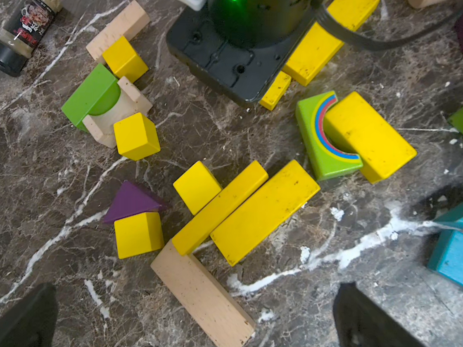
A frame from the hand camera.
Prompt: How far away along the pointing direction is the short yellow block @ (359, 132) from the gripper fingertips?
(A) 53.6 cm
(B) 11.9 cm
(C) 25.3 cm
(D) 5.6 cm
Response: (B)

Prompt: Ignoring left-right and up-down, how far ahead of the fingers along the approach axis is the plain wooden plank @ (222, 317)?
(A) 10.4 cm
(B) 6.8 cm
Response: (B)

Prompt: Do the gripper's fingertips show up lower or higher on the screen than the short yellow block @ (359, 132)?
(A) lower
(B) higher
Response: (A)

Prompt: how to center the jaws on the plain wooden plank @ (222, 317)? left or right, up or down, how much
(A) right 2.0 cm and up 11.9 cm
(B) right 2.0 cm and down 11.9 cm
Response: (B)

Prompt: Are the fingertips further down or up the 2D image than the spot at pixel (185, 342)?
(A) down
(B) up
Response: (B)

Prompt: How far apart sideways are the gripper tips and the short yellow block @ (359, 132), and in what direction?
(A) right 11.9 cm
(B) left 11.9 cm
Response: (A)

